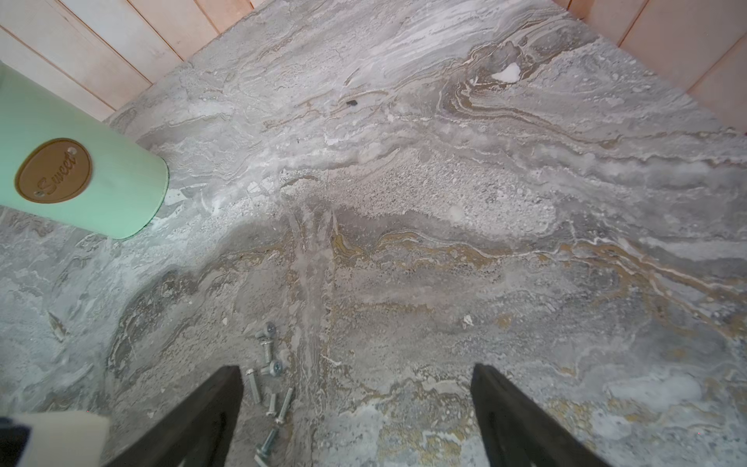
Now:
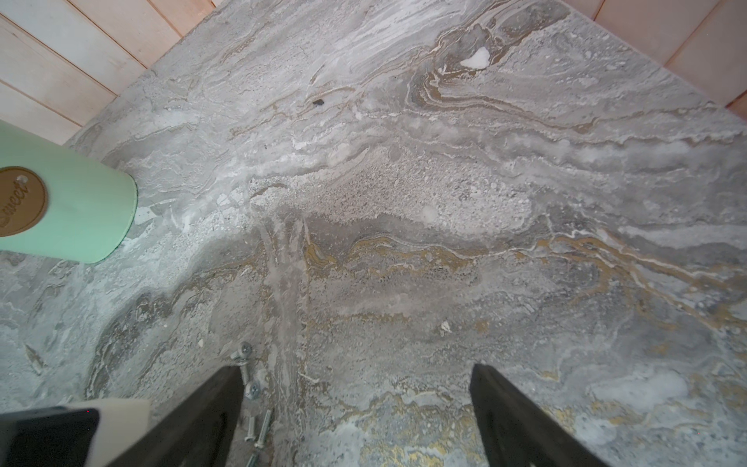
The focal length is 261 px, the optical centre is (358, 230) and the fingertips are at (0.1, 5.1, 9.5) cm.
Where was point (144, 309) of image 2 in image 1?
[169, 285]
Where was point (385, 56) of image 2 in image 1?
[418, 64]
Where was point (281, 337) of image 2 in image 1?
[305, 320]
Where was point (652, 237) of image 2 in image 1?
[671, 249]
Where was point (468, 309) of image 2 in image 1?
[491, 305]
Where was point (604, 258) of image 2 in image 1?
[624, 266]
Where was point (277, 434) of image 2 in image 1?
[297, 412]
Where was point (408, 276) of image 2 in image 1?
[433, 270]
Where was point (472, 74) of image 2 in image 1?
[502, 87]
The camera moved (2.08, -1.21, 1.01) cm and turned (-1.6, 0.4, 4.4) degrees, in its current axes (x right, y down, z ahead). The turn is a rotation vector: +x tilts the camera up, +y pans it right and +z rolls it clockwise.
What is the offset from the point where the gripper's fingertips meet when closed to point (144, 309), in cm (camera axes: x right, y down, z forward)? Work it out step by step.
Match in image 1: (169, 285)
Lens distortion: small
With the camera's turn undone = (169, 285) rotated by (1.6, -0.4, -4.4) degrees = (172, 292)
Parallax in x = 172 - 144 = 28 px
Pixels from centre = 172 - 358 = -186 px
Depth = (focal length * move right - pixels from centre * move ahead) / parallax = (261 * 2.08 - (-186) * 1.01) / 28 = (542.88 - (-187.86)) / 28 = 730.74 / 28 = 26.1 cm
Right of the camera ≈ -21.4 cm
Down from the camera ≈ 7.4 cm
From the fingertips = (right, down, depth) - fingertips = (-21.4, 7.4, 26.1) - (0.1, 5.1, 9.5) = (-21.5, 2.3, 16.6) cm
Between the fingers? no
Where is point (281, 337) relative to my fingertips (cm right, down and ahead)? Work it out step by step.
Match in image 1: (305, 320)
Lens distortion: small
With the camera's turn undone = (305, 320) rotated by (1.6, -0.4, -4.4) degrees = (310, 316)
Parallax in x = 310 - 281 = 29 px
Pixels from centre = 310 - 358 = -48 px
Depth = (focal length * move right - pixels from centre * move ahead) / parallax = (261 * 2.08 - (-48) * 1.01) / 29 = (542.88 - (-48.48)) / 29 = 591.36 / 29 = 20.4 cm
Right of the camera ≈ -6.1 cm
Down from the camera ≈ 7.8 cm
From the fingertips = (right, down, depth) - fingertips = (-6.1, 7.8, 20.4) - (0.1, 5.1, 9.5) = (-6.2, 2.7, 10.9) cm
Between the fingers? no
